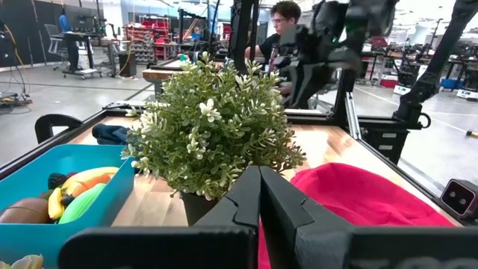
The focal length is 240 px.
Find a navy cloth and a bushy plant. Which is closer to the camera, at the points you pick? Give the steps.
Navy cloth: pixel (108, 134), depth ≈ 53.9 cm
Bushy plant: pixel (218, 131), depth ≈ 22.5 cm
Depths: 22.5 < 53.9
Answer: bushy plant
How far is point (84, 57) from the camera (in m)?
4.90
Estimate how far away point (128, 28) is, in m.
4.40
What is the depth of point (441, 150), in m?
2.86
